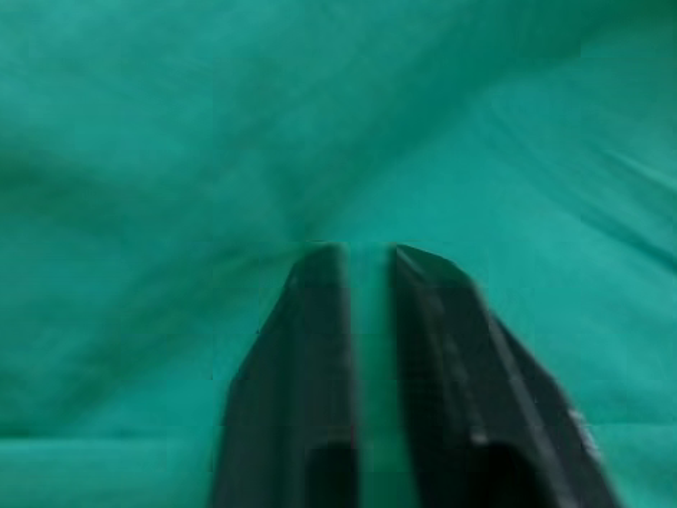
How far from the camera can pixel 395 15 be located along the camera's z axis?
84 millimetres

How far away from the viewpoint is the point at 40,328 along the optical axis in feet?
0.250

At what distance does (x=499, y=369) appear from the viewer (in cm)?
6.9

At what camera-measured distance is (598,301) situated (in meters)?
0.105

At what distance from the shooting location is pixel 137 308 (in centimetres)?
8.1

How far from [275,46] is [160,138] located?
2.1 centimetres

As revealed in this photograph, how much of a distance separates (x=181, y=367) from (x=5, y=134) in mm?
40

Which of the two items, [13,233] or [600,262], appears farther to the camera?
[600,262]

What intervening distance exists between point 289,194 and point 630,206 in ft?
0.230

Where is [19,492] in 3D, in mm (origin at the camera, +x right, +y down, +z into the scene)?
(-42, 32, 74)

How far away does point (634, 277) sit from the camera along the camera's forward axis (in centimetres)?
10.9

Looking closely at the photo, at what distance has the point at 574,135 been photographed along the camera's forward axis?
11.8cm

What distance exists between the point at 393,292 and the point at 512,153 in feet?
0.150

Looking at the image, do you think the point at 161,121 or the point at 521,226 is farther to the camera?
the point at 521,226

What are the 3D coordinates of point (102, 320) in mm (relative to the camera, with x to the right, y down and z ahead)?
(-33, 9, 79)

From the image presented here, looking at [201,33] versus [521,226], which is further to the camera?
[521,226]

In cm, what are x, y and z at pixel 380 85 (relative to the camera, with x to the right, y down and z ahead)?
(0.7, -2.7, 8.9)

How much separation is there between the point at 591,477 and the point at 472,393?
1.4 centimetres

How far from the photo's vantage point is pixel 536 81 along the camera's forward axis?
0.120 meters

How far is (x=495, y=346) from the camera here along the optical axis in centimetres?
7.1

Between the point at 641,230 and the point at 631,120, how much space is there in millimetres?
25
